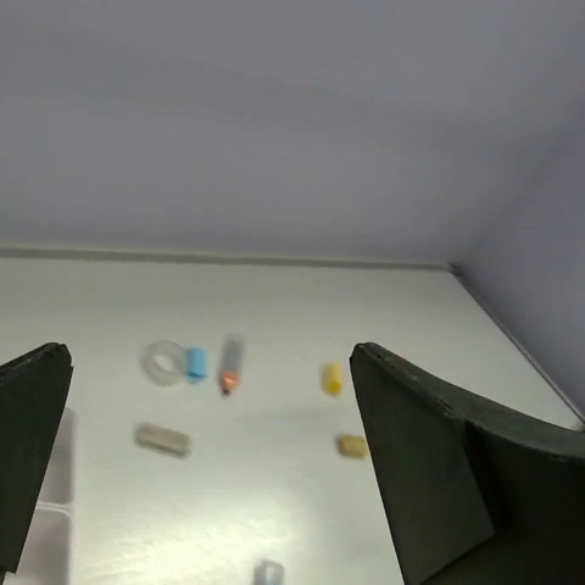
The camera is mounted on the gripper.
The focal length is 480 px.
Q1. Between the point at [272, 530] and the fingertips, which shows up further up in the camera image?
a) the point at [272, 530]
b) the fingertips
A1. b)

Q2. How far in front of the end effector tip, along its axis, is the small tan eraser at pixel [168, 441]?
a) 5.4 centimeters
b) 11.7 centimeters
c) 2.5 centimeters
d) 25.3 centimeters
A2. b)

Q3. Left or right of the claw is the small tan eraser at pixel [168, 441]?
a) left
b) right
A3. a)

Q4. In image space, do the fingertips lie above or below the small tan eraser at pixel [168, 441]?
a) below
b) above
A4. b)

